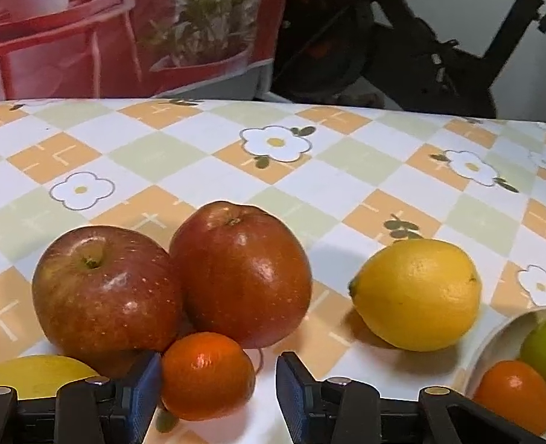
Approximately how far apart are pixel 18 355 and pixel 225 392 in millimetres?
106

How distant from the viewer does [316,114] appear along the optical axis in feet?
1.36

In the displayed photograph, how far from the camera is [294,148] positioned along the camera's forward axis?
35.9cm

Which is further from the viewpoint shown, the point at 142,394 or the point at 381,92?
the point at 381,92

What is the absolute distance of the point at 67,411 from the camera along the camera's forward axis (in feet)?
0.27

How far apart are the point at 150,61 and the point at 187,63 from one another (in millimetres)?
116

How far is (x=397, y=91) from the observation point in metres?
1.24

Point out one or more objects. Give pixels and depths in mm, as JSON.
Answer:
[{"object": "checked tablecloth", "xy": [166, 161], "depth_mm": 322}, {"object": "black exercise bike", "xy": [402, 56], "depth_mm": 1172}]

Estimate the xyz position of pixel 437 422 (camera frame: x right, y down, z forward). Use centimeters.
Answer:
(3.4, 3.9, 8.0)

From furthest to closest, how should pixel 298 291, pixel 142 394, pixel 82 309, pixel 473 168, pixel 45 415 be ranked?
1. pixel 473 168
2. pixel 298 291
3. pixel 82 309
4. pixel 142 394
5. pixel 45 415

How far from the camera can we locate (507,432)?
2.87 inches

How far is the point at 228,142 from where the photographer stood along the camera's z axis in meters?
0.35

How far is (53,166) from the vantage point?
0.30m

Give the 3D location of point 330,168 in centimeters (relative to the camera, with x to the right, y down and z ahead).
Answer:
(4.5, -4.2, 34.5)

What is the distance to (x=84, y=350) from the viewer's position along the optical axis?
0.15 m

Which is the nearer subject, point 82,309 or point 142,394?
point 142,394

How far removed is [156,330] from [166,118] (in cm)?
25.0

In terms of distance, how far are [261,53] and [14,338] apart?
3.913 ft
